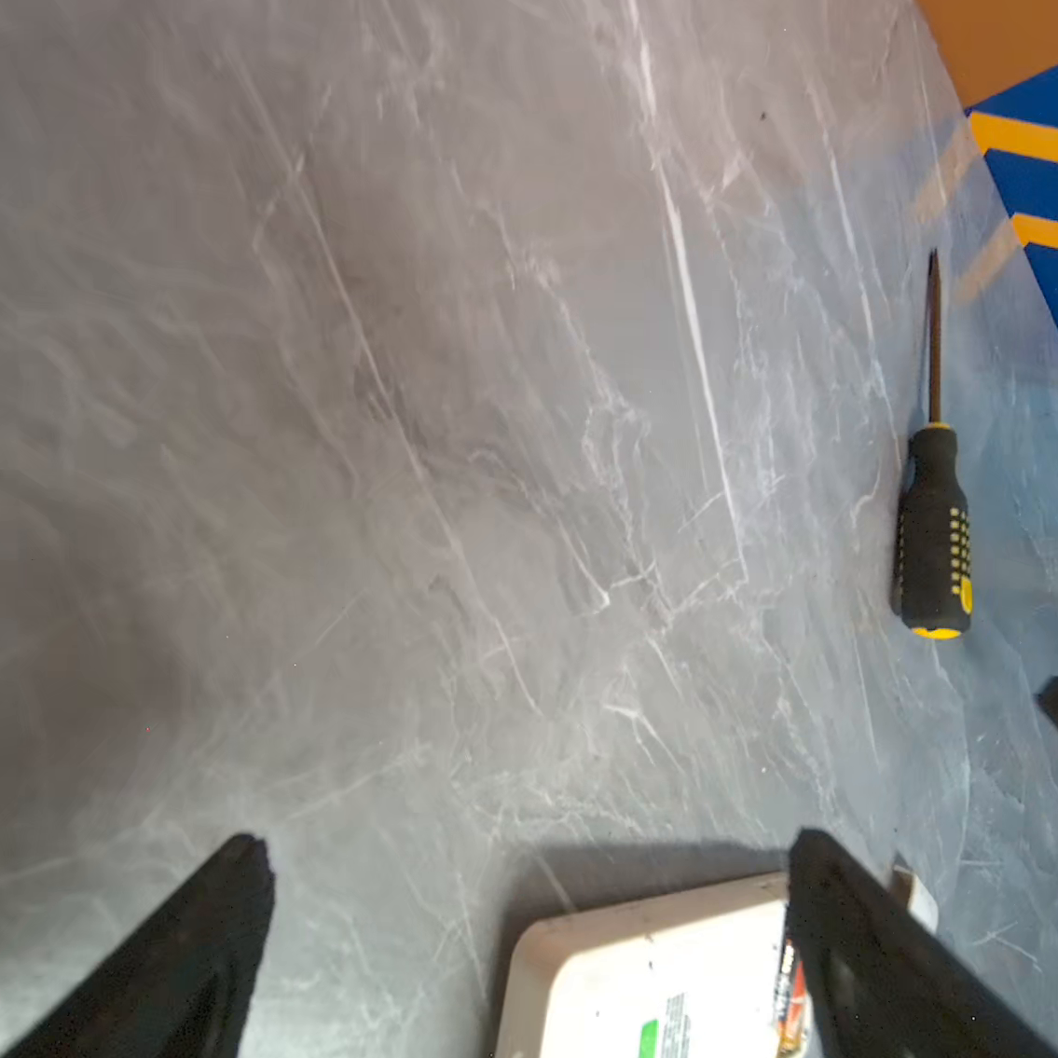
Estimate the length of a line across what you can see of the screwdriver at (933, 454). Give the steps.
True size ~ 19.3 cm
Edges: (933, 251), (933, 638)
Size in the image = 638 - 251 = 387 px
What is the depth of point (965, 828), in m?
0.341
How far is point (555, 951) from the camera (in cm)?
14.7
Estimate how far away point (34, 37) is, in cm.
10.7
